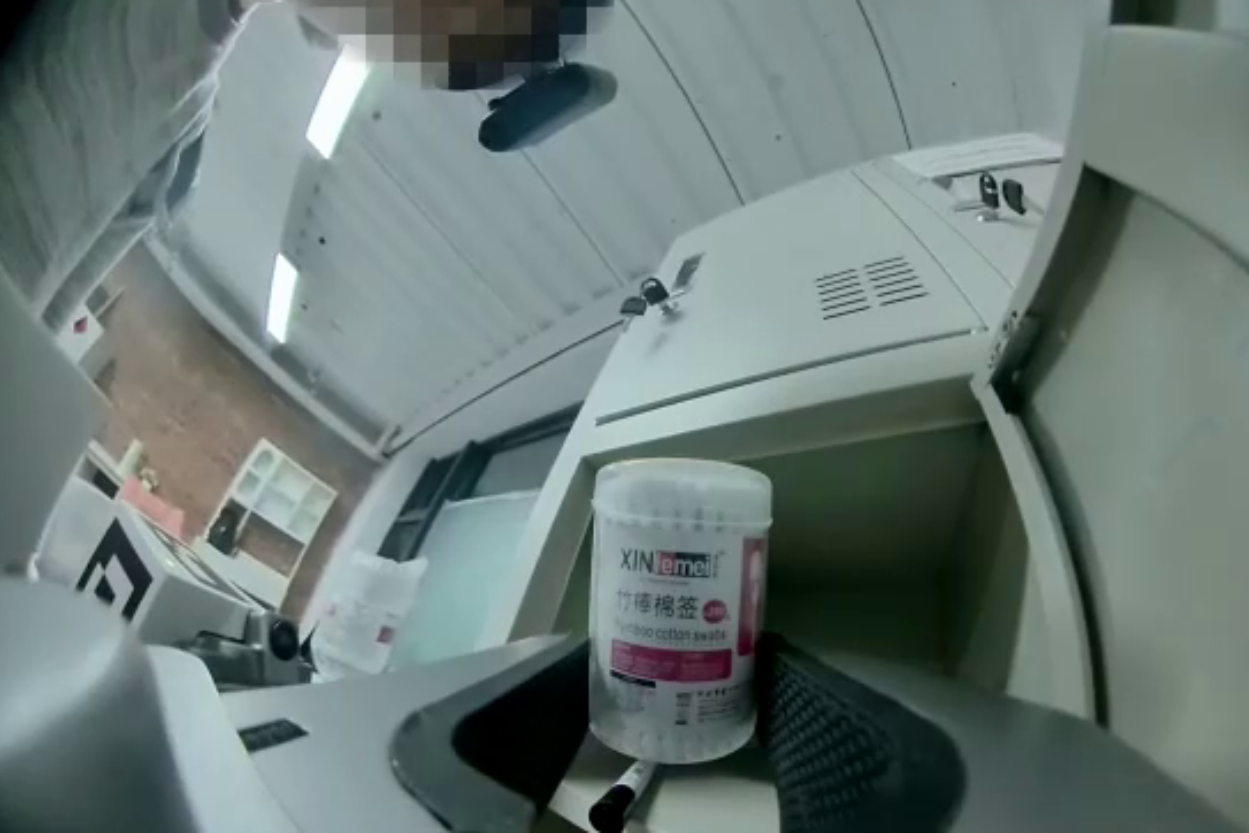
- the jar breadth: 1.8 in
